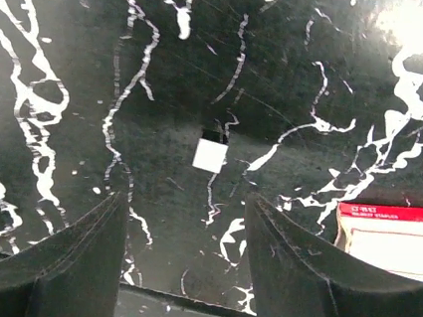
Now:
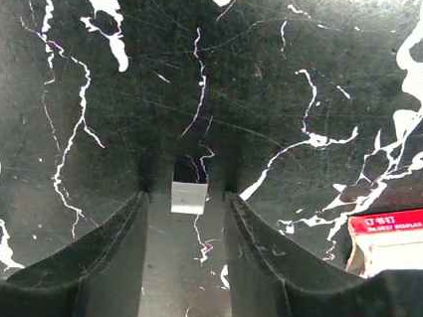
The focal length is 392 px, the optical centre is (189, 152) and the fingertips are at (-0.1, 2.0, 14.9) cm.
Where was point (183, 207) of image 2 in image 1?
[203, 164]
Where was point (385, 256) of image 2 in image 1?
[364, 241]
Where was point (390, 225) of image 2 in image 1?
[371, 213]
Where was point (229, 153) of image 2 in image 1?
[250, 123]
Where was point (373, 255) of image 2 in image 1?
[353, 238]
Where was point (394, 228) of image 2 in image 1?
[374, 216]
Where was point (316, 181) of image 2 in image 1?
[315, 163]
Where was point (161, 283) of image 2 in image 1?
[167, 240]
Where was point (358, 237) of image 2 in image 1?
[343, 220]
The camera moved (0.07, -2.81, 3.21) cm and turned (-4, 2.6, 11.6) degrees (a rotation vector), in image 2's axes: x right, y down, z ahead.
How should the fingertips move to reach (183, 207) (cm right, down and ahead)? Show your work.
Same point in image 1: (203, 164)
Lens distortion: small
Corrected for the turn = (203, 164) rotated by (4, -2.6, -11.6) degrees = (185, 136)
Shift in y = 136 − 207 = -71 px
Pixels from centre = 136 − 152 = -16 px
Depth = (focal length × move down − pixels from centre × move ahead) / shift = (392 × (-2.81) − (-16) × 3.21) / (-71) = (-1101.52 − (-51.36)) / (-71) = -1050.16 / (-71) = 14.8 cm
Right of the camera = (x − centre x) × depth / focal length = (183 − 189) × 14.8 / 392 = -0.2 cm
Down from the camera = (y − centre y) × depth / focal length = (207 − 152) × 14.8 / 392 = 2.1 cm
Offset = (right, down, depth) − fingertips = (-0.2, 2.1, 14.8) − (-0.1, 2.0, 14.9) = (-0.1, 0.1, -0.1) cm
Would the fingertips close on that exact spot? yes
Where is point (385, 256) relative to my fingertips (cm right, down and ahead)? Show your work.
Same point in image 1: (364, 241)
Lens distortion: small
Corrected for the turn = (364, 241) rotated by (4, -2.6, -11.6) degrees = (353, 177)
Shift in y = 177 − 256 = -79 px
Pixels from centre = 177 − 152 = 25 px
Depth = (focal length × move down − pixels from centre × move ahead) / shift = (392 × (-2.81) − 25 × 3.21) / (-79) = (-1101.52 − 80.25) / (-79) = -1181.77 / (-79) = 15.0 cm
Right of the camera = (x − centre x) × depth / focal length = (385 − 189) × 15.0 / 392 = 7.5 cm
Down from the camera = (y − centre y) × depth / focal length = (256 − 152) × 15.0 / 392 = 4.0 cm
Offset = (right, down, depth) − fingertips = (7.5, 4.0, 15.0) − (-0.1, 2.0, 14.9) = (7.6, 2.0, 0.1) cm
Would the fingertips close on that exact spot? no
